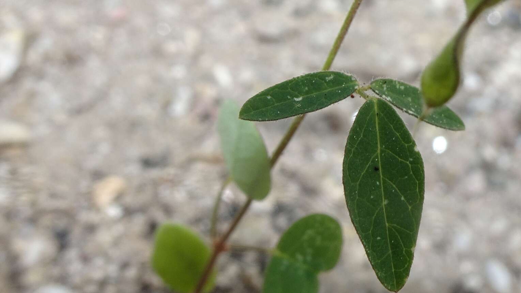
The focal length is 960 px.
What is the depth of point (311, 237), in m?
0.126
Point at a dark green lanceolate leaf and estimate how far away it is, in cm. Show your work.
Position in the image: (384, 190)
Edges: (374, 98), (394, 291)
Size in pixels = √((394 − 374)² + (291 − 98)²) = 194 px
Real size ≈ 2.1 cm
Distance = focal length × real size ÷ size in pixels = 960 × 2.1 ÷ 194 = 10.4 cm
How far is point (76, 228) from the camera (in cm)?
14.8
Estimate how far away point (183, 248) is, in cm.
13.7
